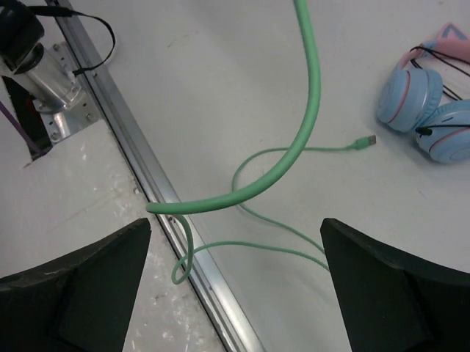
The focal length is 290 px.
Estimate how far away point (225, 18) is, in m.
0.51
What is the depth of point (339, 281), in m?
0.13
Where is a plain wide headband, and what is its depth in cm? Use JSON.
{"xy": [452, 42], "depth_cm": 41.6}
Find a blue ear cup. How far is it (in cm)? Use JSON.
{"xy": [412, 93], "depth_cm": 34.1}
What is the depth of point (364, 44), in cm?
46.4
